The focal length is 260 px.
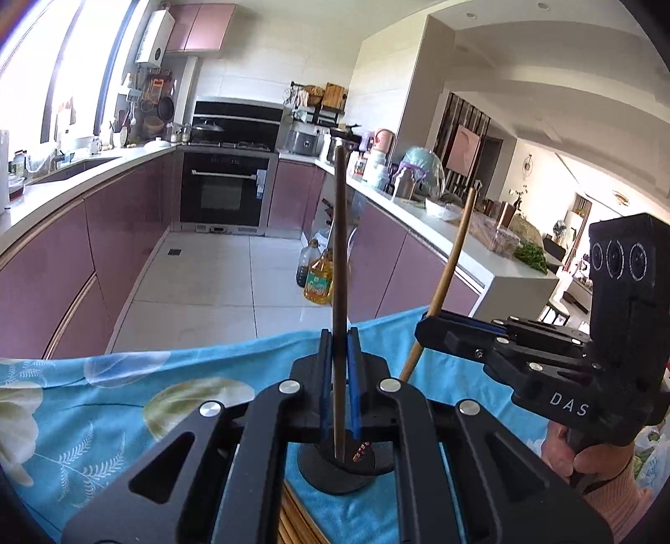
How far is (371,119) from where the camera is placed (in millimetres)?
1879

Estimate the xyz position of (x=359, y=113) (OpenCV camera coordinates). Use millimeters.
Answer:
(210, -1463, 2082)

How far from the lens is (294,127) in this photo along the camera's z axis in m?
2.360

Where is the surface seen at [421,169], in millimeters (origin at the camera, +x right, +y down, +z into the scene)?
(487, -586, 1366)

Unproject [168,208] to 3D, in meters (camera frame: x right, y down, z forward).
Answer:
(-1.467, -0.542, 1.852)

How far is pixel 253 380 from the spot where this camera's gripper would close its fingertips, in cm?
23.5

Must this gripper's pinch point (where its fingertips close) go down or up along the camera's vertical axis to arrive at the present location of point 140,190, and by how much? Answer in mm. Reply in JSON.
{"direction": "up", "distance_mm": 524}

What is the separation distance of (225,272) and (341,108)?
2.057m

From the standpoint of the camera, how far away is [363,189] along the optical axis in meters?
1.322

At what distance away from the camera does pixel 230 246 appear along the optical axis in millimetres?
2073

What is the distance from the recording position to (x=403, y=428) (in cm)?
6.0

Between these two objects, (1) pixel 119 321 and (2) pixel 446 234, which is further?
(1) pixel 119 321

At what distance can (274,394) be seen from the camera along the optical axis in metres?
0.074

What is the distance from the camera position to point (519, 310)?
0.763 meters

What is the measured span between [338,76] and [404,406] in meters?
3.024

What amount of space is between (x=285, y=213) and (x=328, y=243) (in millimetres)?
759

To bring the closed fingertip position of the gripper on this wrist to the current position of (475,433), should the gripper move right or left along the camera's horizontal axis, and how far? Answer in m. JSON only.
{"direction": "right", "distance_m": 0.039}

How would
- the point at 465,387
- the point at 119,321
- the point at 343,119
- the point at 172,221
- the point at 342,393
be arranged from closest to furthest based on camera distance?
the point at 342,393 < the point at 465,387 < the point at 119,321 < the point at 172,221 < the point at 343,119

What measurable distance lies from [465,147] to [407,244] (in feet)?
10.548

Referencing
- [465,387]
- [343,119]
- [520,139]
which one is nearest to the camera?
[465,387]

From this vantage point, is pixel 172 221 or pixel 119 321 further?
pixel 172 221

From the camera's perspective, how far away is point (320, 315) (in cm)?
162.3

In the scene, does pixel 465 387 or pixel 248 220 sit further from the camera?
pixel 248 220

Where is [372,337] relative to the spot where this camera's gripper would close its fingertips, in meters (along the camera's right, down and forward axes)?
(0.063, 0.085, 0.315)

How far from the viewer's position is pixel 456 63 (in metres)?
2.066

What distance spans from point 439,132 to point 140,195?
11.292ft

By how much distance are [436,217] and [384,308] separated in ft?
1.468
